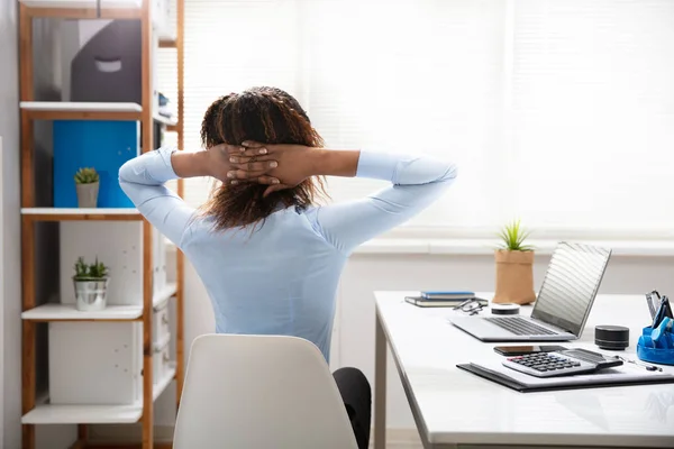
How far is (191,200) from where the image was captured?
3209 millimetres

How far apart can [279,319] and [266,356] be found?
0.30 metres

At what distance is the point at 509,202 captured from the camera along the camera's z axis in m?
3.21

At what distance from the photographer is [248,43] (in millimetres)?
3168

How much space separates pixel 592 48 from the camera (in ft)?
10.4

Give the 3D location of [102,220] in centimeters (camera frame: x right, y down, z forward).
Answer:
(-84, -1, 263)

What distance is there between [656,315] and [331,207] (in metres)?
0.70

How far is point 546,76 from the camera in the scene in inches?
125

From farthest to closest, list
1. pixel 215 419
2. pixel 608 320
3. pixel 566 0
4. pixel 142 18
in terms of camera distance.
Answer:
pixel 566 0 → pixel 142 18 → pixel 608 320 → pixel 215 419

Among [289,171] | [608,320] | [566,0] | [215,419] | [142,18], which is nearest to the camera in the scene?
[215,419]

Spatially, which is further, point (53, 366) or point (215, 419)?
point (53, 366)

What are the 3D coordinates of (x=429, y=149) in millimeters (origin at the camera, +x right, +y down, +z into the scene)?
(405, -327, 3195)

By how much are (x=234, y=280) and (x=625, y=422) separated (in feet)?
2.70

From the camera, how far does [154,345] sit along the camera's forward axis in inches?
109

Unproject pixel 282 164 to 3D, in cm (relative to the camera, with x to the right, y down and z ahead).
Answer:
(-12, -13, 161)

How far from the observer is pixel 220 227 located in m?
1.53

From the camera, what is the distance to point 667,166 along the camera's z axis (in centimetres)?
320

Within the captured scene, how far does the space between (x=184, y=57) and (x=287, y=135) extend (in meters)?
1.71

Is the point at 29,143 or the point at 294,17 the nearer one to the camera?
the point at 29,143

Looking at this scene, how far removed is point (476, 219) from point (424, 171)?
1628mm

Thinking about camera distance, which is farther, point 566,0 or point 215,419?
point 566,0

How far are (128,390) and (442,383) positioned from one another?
1.73 meters

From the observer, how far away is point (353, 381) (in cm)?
167
